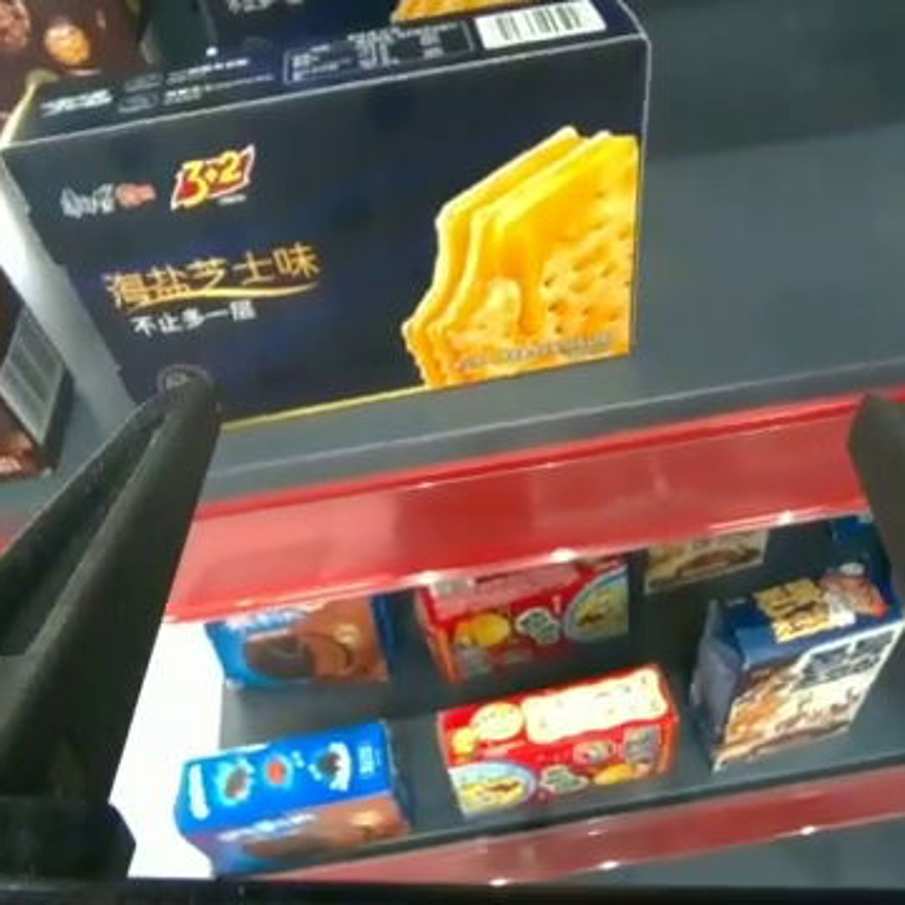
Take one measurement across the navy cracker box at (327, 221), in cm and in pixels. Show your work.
Actual size ≈ 14.8 cm
Edge pixels: (65, 264), (640, 170)
Apparent size = √((640 - 65)² + (264 - 170)²) = 583 px
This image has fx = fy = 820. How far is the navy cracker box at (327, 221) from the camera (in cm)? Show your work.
Depth = focal length × actual size / apparent size = 820 × 14.8 / 583 = 20.8 cm
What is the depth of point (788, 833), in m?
0.54
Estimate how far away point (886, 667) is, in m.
0.57
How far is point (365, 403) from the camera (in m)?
0.26
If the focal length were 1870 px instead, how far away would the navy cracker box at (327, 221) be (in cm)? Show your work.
Depth = focal length × actual size / apparent size = 1870 × 14.8 / 583 = 47.5 cm
